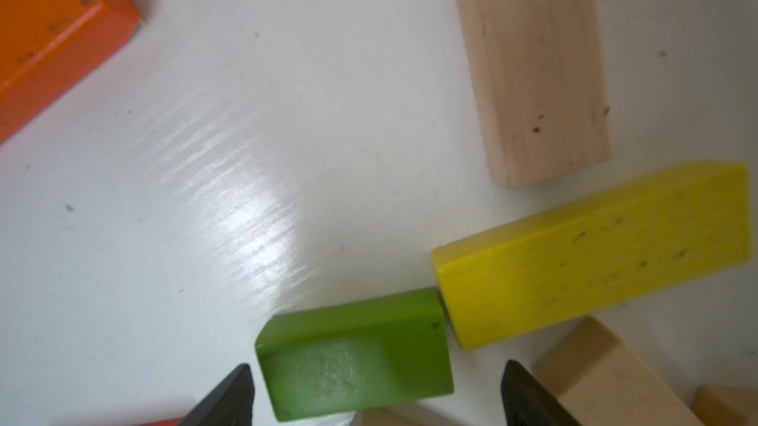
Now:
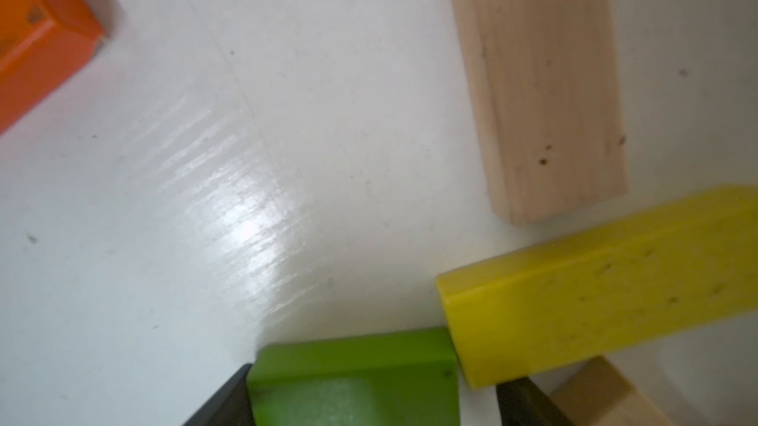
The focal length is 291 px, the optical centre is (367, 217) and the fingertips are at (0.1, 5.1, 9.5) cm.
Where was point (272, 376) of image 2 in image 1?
[280, 339]
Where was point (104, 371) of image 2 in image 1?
[131, 334]
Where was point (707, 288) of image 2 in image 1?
[673, 252]
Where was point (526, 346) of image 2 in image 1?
[512, 309]
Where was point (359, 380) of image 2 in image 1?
[358, 338]
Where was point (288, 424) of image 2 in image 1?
[295, 383]
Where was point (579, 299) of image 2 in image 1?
[558, 265]
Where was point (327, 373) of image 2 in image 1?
[330, 333]
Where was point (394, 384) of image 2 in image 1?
[390, 339]
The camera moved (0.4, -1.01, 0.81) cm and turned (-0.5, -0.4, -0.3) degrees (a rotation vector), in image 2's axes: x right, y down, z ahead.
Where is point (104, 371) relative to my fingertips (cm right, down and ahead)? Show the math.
In image 1: (131, 334)
Lens distortion: small
Without the rotation = (131, 334) rotated by (0.5, 0.4, 0.3) degrees = (135, 329)
Parallax in y = 329 - 371 = -42 px
Pixels from centre = 329 - 217 = 112 px
Depth = (focal length · move down - pixels from centre · move ahead) / parallax = (291 · (-1.01) - 112 · 0.81) / (-42) = (-293.91 - 90.72) / (-42) = -384.63 / (-42) = 9.2 cm
Right of the camera ≈ -8.3 cm
Down from the camera ≈ 4.5 cm
From the fingertips = (right, down, depth) - fingertips = (-8.3, 4.5, 9.2) - (0.1, 5.1, 9.5) = (-8.4, -0.6, -0.3) cm
If I closed now, would that point be between the fingertips? no
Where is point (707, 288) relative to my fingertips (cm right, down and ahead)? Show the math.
In image 1: (673, 252)
Lens distortion: small
Without the rotation = (673, 252) rotated by (0.5, 0.4, 0.3) degrees = (677, 251)
Parallax in y = 251 - 288 = -37 px
Pixels from centre = 251 - 217 = 34 px
Depth = (focal length · move down - pixels from centre · move ahead) / parallax = (291 · (-1.01) - 34 · 0.81) / (-37) = (-293.91 - 27.54) / (-37) = -321.45 / (-37) = 8.7 cm
Right of the camera = (x - centre x) · depth / focal length = (707 - 367) · 8.7 / 291 = 10.2 cm
Down from the camera = (y - centre y) · depth / focal length = (288 - 217) · 8.7 / 291 = 2.1 cm
From the fingertips = (right, down, depth) - fingertips = (10.2, 2.1, 8.7) - (0.1, 5.1, 9.5) = (10.1, -3.0, -0.8) cm
If I closed now, would that point be between the fingertips? no
